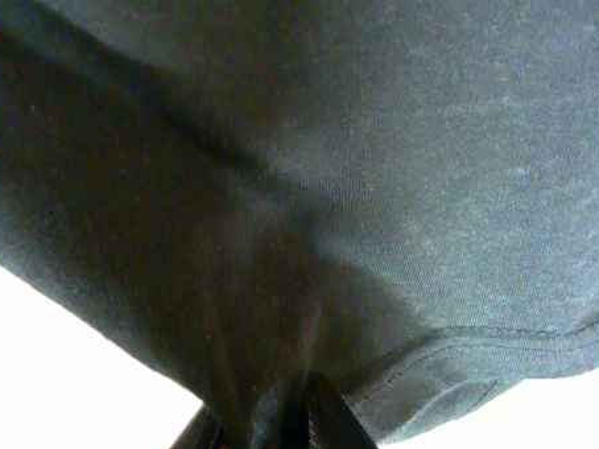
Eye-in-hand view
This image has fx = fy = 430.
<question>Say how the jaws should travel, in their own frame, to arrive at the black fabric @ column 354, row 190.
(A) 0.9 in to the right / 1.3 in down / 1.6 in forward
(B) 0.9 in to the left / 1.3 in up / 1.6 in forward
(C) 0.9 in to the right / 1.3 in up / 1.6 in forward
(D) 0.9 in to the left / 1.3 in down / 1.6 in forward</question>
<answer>C</answer>
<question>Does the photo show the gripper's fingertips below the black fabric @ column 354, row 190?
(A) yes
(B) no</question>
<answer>A</answer>
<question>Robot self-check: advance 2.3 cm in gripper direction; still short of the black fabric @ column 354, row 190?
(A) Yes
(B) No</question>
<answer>A</answer>
